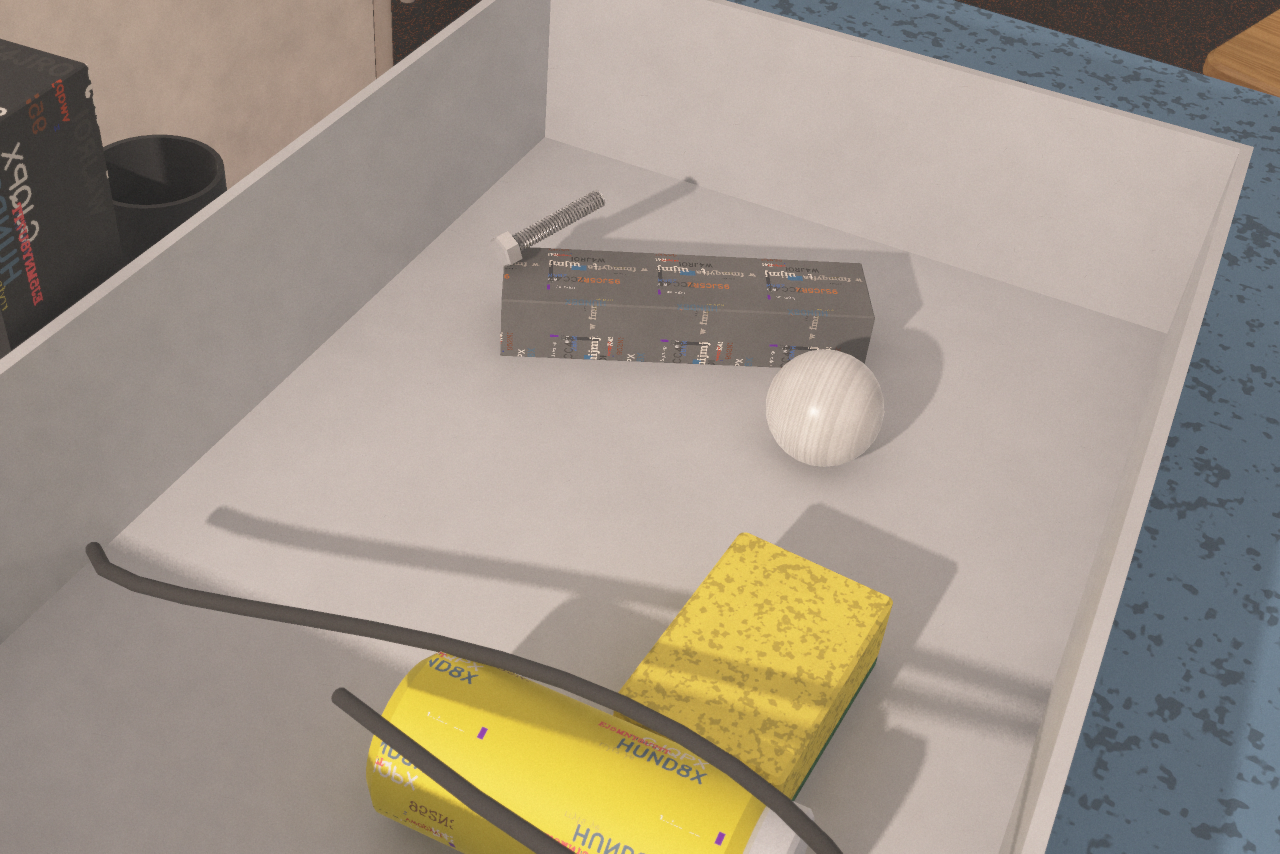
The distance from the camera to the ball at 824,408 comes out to 678mm.
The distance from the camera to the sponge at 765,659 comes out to 569mm.
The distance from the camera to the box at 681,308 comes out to 743mm.
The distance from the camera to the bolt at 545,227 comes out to 757mm.
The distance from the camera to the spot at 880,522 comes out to 689mm.
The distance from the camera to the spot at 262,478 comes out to 679mm.
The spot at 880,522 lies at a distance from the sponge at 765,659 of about 143mm.
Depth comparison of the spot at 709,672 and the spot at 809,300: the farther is the spot at 809,300.
